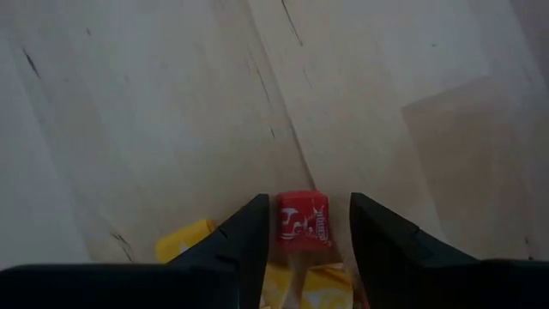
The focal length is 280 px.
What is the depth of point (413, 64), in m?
0.116
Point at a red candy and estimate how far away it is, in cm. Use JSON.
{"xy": [304, 214], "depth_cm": 10.1}
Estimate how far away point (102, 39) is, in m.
0.107
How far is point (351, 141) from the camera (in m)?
0.114
